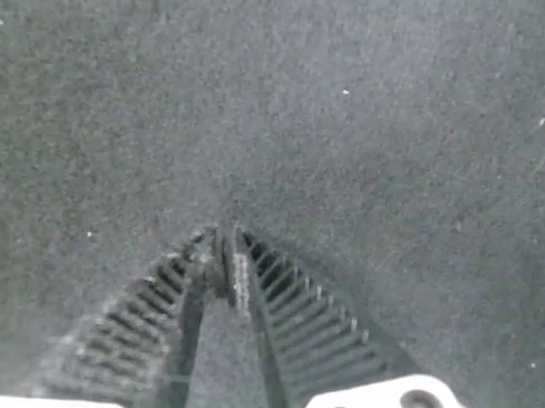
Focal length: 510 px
The depth of point 521,222 is 5.2 inches.
In camera coordinates, point 471,112 has a depth of 4.9 inches.
The distance between the lens and point 322,329 is 3.8 inches.
From the lens, point 376,152 is about 4.9 inches away.
Seen from the camera, point 281,86 lies at a depth of 4.7 inches.
From the viewpoint of this photo, point 90,145 is 4.8 inches away.
From the viewpoint of this photo, point 16,162 is 4.8 inches away.
